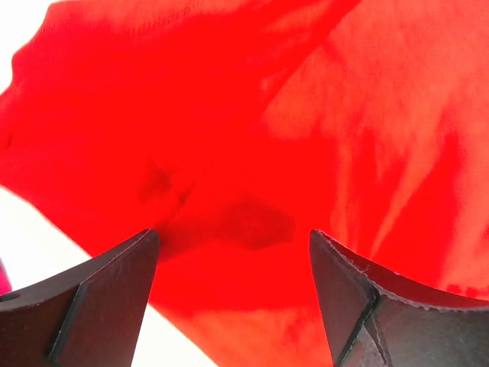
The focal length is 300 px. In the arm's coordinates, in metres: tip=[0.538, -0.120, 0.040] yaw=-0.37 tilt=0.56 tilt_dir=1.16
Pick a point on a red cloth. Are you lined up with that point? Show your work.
Red cloth: pixel (233, 126)
Where the gripper would land: (233, 223)
Error right in the picture: about 0.000 m
Error up in the picture: about 0.052 m
Picture right, in the arm's axes = (cos(yaw), sin(yaw)) = (cos(-0.37), sin(-0.37)) = (0.932, -0.362)
Picture up, in the arm's axes = (-sin(yaw), cos(yaw)) = (0.362, 0.932)
Move = error right * picture right + error up * picture up = 0.000 * (0.932, -0.362) + 0.052 * (0.362, 0.932) = (0.019, 0.048) m
New position = tip + move = (0.538, -0.120) + (0.019, 0.048) = (0.557, -0.072) m
Distance to move = sqrt(0.019^2 + 0.048^2) = 0.052 m
Lined up (within 0.02 m)? 0.052 >= 0.02, so no
